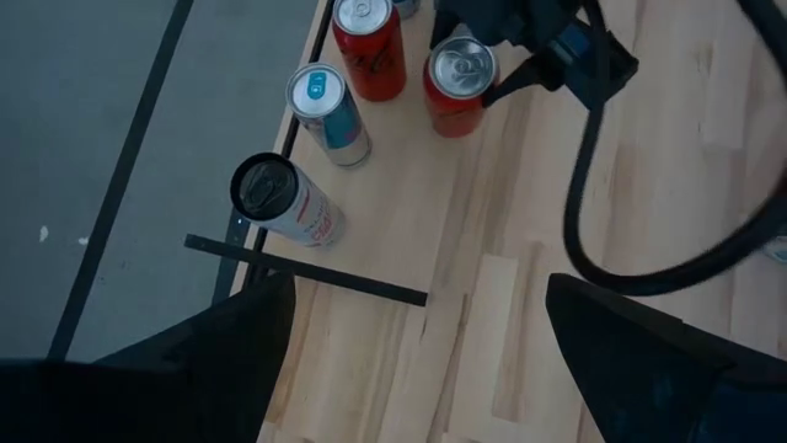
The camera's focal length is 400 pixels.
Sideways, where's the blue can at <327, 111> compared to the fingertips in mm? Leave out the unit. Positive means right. -69
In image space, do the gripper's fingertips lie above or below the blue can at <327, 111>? below
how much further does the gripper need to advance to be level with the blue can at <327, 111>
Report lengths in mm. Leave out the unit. 250
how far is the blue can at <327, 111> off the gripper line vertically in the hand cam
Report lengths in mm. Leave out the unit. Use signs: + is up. 31
